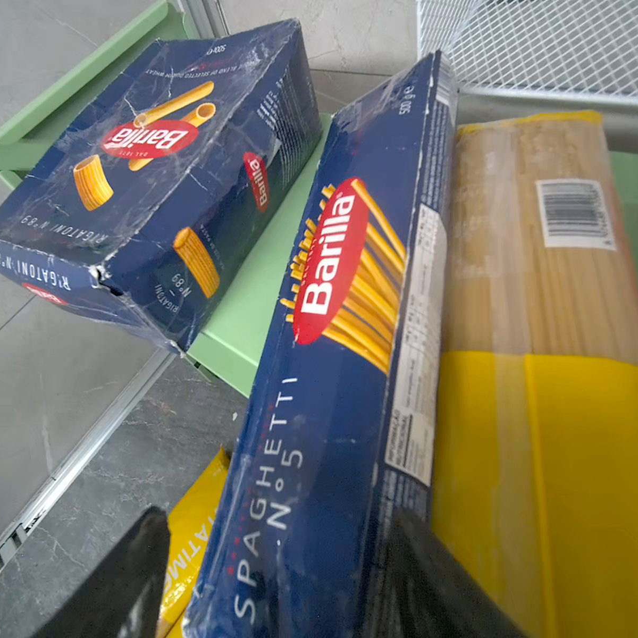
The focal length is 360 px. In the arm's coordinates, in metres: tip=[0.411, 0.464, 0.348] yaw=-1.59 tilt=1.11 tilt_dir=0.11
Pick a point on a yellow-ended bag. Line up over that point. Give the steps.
Yellow-ended bag: at (553, 330)
Spot straight below the gripper: (296, 530)
Offset right in the image ≈ 0.093 m
Offset up in the image ≈ 0.058 m
Image right, in the arm's axes = (cos(yaw), sin(yaw)) = (cos(-1.59), sin(-1.59)) = (-0.019, -1.000)
Image up, in the arm's axes = (-sin(yaw), cos(yaw)) = (1.000, -0.019)
Move = offset right · image right + offset up · image up = 0.093 · (-0.019, -1.000) + 0.058 · (1.000, -0.019) = (0.056, -0.094) m
Goal = tip + move = (0.411, 0.464) + (0.056, -0.094) = (0.467, 0.370) m
Distance to move = √(0.056² + (-0.094)²) = 0.109 m
Lined up before the move (within 0.02 m)? 0.109 ≥ 0.02, so no
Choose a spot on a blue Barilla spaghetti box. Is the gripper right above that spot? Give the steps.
Blue Barilla spaghetti box: at (332, 310)
Spot straight below the gripper: (296, 530)
Offset right in the image ≈ 0.017 m
Offset up in the image ≈ 0.069 m
Image right, in the arm's axes = (cos(yaw), sin(yaw)) = (cos(-1.59), sin(-1.59)) = (-0.019, -1.000)
Image up, in the arm's axes = (-sin(yaw), cos(yaw)) = (1.000, -0.019)
Move = offset right · image right + offset up · image up = 0.017 · (-0.019, -1.000) + 0.069 · (1.000, -0.019) = (0.069, -0.018) m
Goal = tip + move = (0.411, 0.464) + (0.069, -0.018) = (0.480, 0.446) m
Distance to move = √(0.069² + (-0.018)²) = 0.071 m
Lined up (within 0.02 m)? 0.071 ≥ 0.02, so no
